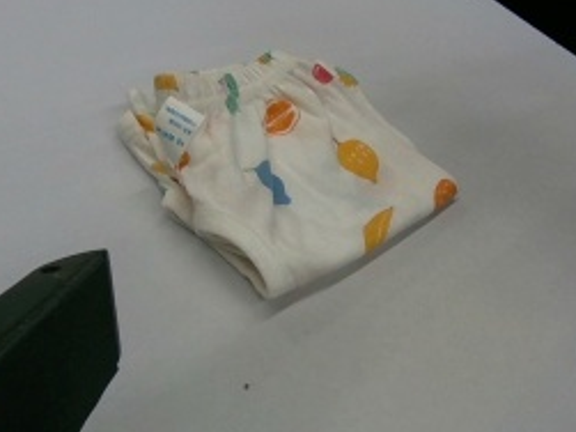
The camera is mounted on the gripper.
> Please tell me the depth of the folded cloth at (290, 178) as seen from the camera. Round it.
About 27 centimeters.
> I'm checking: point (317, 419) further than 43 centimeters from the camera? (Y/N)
N.
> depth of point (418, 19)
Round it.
About 47 centimeters.
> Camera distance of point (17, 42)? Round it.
About 30 centimeters.
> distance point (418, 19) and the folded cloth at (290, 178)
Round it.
About 29 centimeters.
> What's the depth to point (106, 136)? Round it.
About 27 centimeters.
